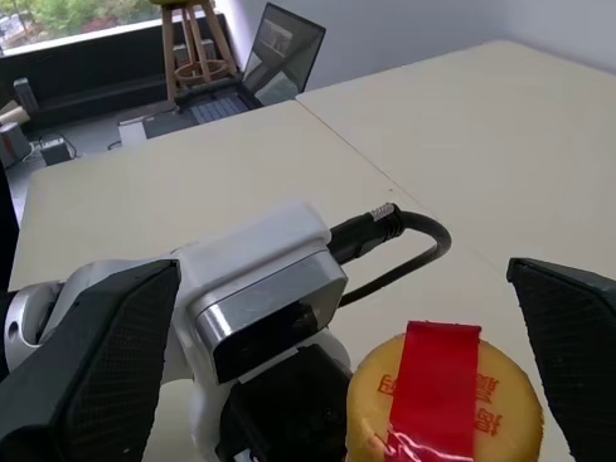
Q: Is the distance from the camera to the spot at x=199, y=248 smaller than the distance from the camera to the spot at x=426, y=442? Answer in JSON.
A: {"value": false}
Q: The spot at x=4, y=300 is less than 490 mm from camera, true? Answer in JSON.
A: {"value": true}
Q: Camera distance of the spot at x=598, y=285, in millimetres? Answer in JSON.
A: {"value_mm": 78}
Q: Find the real distance, not the image one, between the spot at x=598, y=285 and the spot at x=4, y=300. Give it in millimetres. Answer in JSON.
A: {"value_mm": 239}
Q: Which has the lower depth value, the spot at x=292, y=241 or the spot at x=447, y=399? Answer in JSON.
A: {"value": "spot at x=447, y=399"}
Q: Distance of the spot at x=218, y=270 from the lens, in millimetres? Answer in JSON.
A: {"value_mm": 131}
Q: If I drew a straight line from the spot at x=426, y=442 to the spot at x=447, y=399, how long would it be, in millimetres? Answer in JSON.
A: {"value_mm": 8}
Q: If I drew a straight line from the spot at x=218, y=270 to the spot at x=292, y=241, how long would it be, in millimetres? Answer in JSON.
A: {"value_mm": 22}
